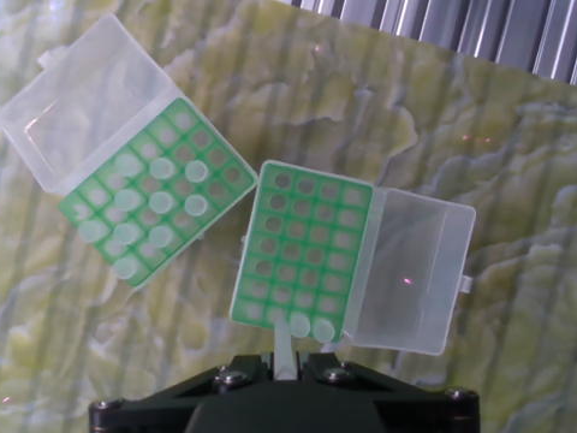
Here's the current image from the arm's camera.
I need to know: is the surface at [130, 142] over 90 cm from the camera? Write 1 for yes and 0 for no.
0

